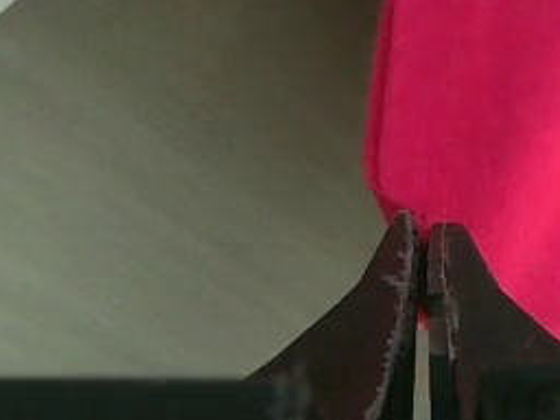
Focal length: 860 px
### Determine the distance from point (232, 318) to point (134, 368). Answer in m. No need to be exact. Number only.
0.06

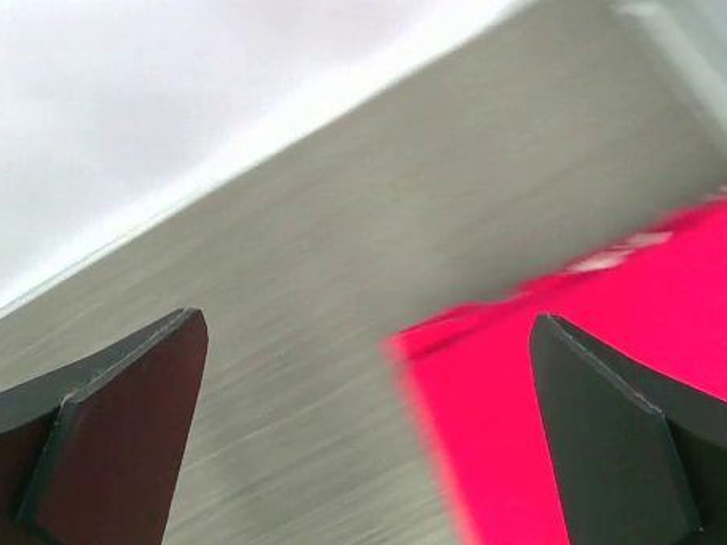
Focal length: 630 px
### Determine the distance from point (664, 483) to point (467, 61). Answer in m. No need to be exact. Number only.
0.44

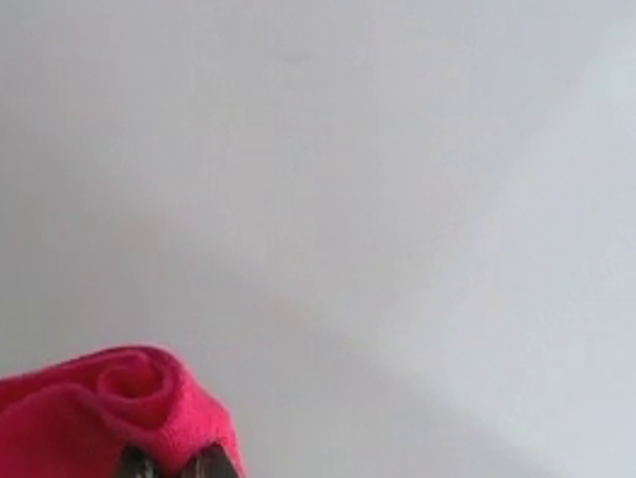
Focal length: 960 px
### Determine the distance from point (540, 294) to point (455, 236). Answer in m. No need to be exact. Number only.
0.08

